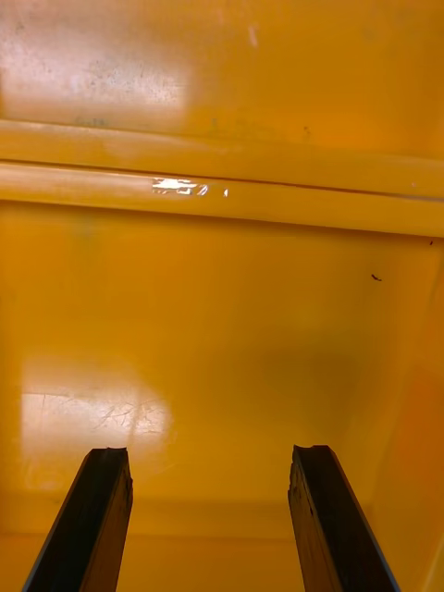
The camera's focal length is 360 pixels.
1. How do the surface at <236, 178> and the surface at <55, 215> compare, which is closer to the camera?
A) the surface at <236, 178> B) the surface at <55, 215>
A) the surface at <236, 178>
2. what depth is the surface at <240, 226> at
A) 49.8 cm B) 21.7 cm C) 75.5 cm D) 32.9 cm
B) 21.7 cm
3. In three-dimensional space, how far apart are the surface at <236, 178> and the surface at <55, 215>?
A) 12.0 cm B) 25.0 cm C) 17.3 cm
A) 12.0 cm
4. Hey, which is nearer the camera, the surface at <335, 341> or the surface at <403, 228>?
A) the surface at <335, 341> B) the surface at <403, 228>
B) the surface at <403, 228>
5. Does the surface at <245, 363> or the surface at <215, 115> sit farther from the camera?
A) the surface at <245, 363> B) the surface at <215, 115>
A) the surface at <245, 363>
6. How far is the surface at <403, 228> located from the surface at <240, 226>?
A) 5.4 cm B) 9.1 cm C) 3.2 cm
B) 9.1 cm
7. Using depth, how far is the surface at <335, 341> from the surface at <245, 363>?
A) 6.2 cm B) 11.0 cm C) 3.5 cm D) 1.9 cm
A) 6.2 cm
